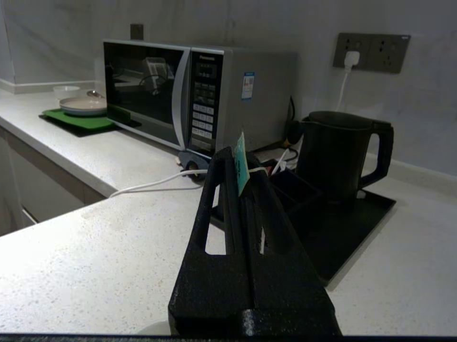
The width across the kettle at pixel (339,132) works out to 18.1 cm.
In this photo, of the kettle at pixel (339,132) and the silver microwave oven at pixel (191,94), the one closer to the camera is the kettle.
